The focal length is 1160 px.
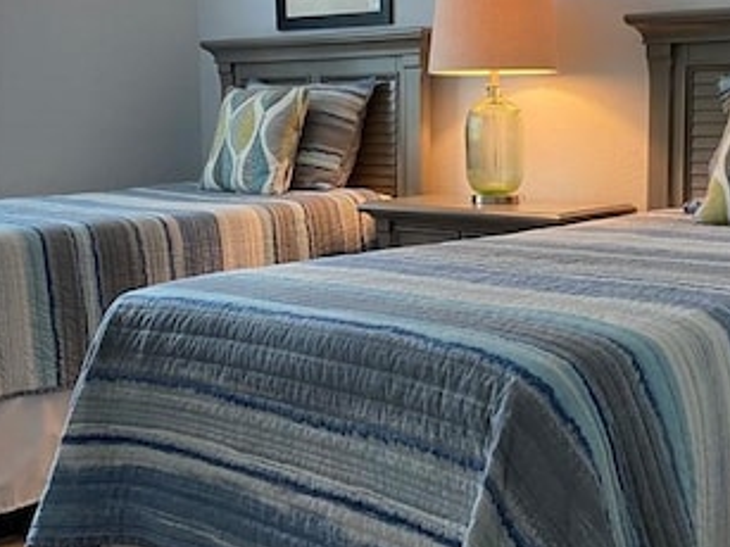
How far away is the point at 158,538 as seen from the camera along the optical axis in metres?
1.93

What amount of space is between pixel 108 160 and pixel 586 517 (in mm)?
3616

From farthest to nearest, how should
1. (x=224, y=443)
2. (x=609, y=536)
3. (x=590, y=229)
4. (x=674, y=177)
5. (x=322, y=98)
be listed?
(x=322, y=98) > (x=674, y=177) > (x=590, y=229) > (x=224, y=443) > (x=609, y=536)

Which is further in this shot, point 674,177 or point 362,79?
point 362,79

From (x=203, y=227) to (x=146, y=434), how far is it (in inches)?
60.6

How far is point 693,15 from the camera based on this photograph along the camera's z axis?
10.9 feet

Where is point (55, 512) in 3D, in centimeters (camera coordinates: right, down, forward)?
(-53, 41, 200)

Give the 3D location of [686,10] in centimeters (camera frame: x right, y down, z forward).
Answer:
(95, -78, 341)

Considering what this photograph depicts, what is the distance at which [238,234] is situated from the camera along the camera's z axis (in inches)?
138

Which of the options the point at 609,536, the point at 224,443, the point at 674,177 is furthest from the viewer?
the point at 674,177

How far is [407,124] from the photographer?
4121mm

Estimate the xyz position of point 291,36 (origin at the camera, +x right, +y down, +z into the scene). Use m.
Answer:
(-0.28, -0.91, 4.43)

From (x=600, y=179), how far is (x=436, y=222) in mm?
604

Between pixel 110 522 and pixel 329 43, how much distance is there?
105 inches

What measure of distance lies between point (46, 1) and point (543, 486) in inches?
141

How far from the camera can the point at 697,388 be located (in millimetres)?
1683

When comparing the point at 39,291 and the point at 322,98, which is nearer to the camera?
the point at 39,291

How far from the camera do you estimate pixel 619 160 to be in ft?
12.1

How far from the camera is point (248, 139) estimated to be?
3978mm

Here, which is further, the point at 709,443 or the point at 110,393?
the point at 110,393

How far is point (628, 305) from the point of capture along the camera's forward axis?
6.01 ft

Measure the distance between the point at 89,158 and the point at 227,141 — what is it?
0.88 meters

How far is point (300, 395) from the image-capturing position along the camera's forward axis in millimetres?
1750
